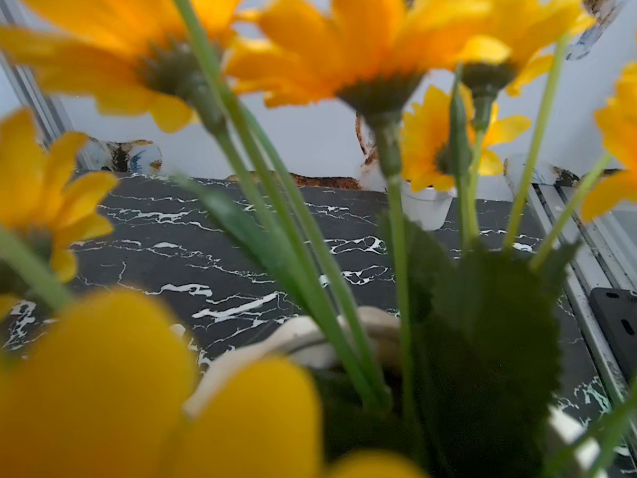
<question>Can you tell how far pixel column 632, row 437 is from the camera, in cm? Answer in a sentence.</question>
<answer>Pixel column 632, row 437 has a depth from the camera of 21.1 cm.</answer>
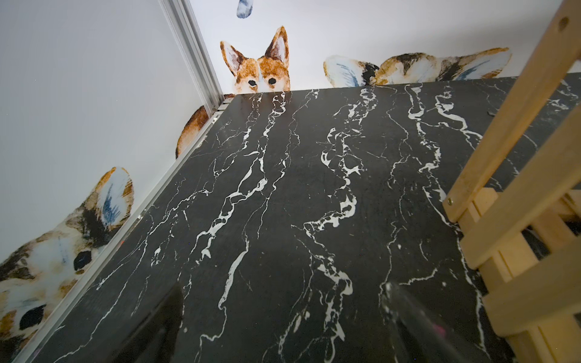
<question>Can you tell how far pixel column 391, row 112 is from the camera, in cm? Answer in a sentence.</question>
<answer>Pixel column 391, row 112 has a depth from the camera of 30.7 cm.</answer>
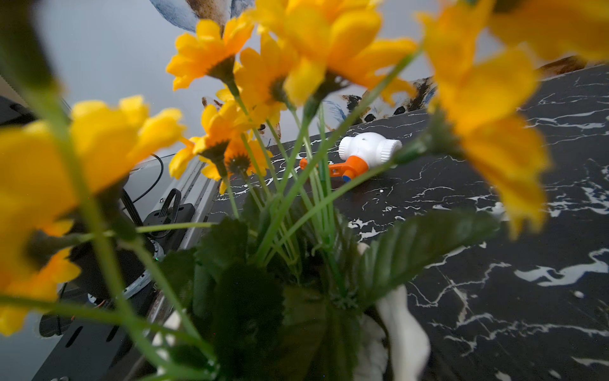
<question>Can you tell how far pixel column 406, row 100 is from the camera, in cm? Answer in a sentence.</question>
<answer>Pixel column 406, row 100 has a depth from the camera of 42.9 cm.</answer>
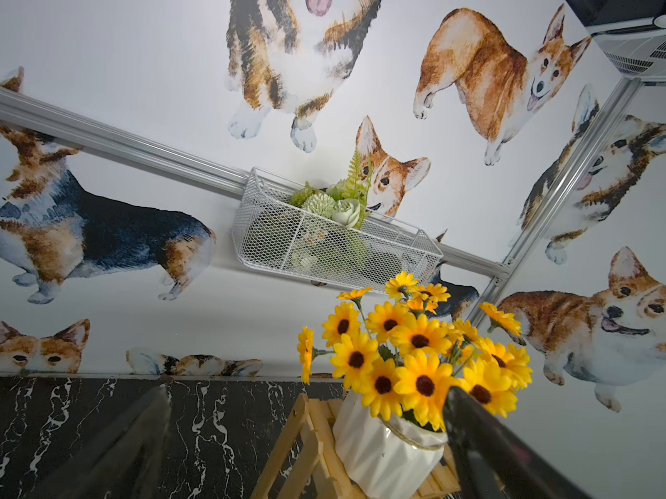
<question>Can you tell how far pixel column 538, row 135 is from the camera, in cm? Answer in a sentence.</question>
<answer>Pixel column 538, row 135 has a depth from the camera of 72.1 cm.</answer>
